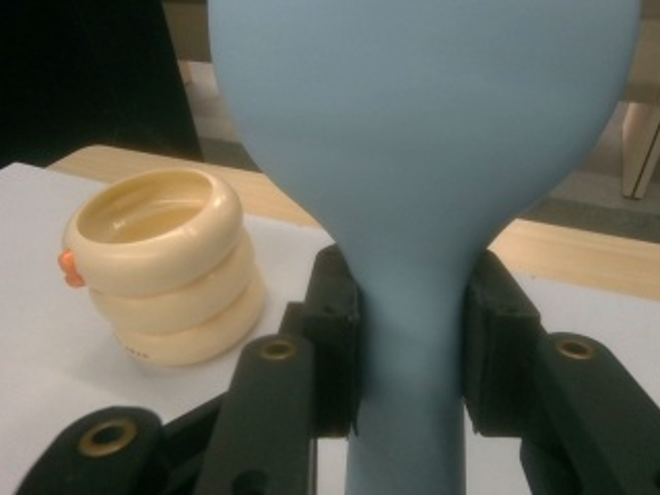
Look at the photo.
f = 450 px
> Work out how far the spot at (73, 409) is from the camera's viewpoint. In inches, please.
11.2
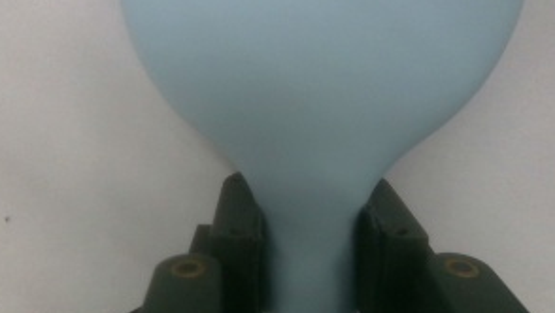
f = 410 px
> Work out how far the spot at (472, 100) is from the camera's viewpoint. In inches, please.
4.3
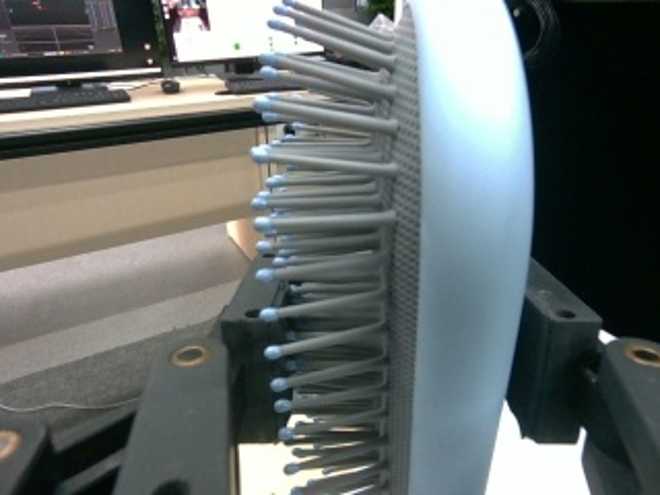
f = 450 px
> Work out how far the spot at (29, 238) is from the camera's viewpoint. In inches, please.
51.6
